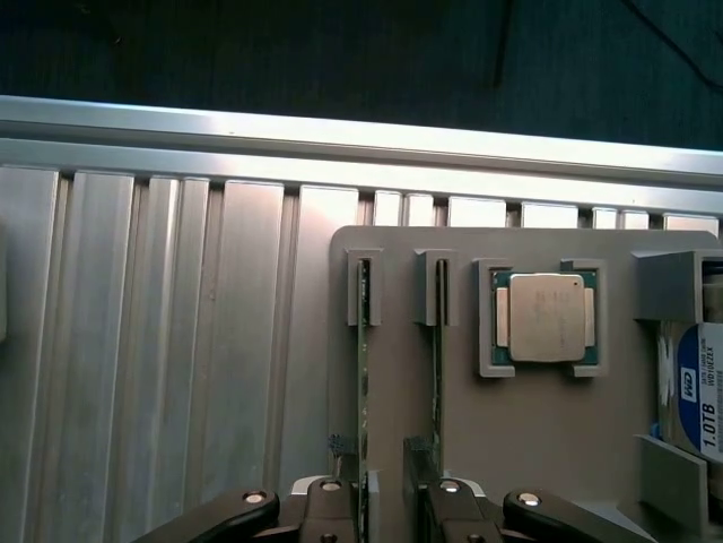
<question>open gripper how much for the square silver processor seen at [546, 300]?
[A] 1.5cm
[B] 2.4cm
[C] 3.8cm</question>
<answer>C</answer>
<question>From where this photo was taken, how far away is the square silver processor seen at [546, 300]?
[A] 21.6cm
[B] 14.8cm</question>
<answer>A</answer>
